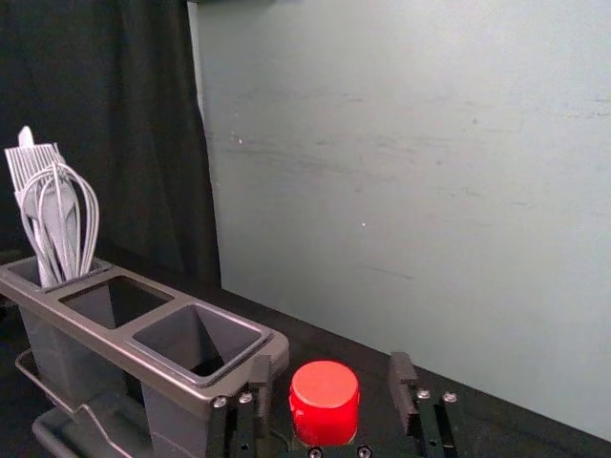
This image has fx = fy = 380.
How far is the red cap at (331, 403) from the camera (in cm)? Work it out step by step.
Physical span ≈ 2.9 cm
Edge pixels: (289, 403), (357, 403)
Apparent span = 357 − 289 = 68 px
Distance from the camera = focal length × physical span / apparent span = 380 × 2.9 / 68 = 16.2 cm
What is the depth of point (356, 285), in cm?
80.9
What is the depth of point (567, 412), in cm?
64.0
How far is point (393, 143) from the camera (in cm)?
67.2
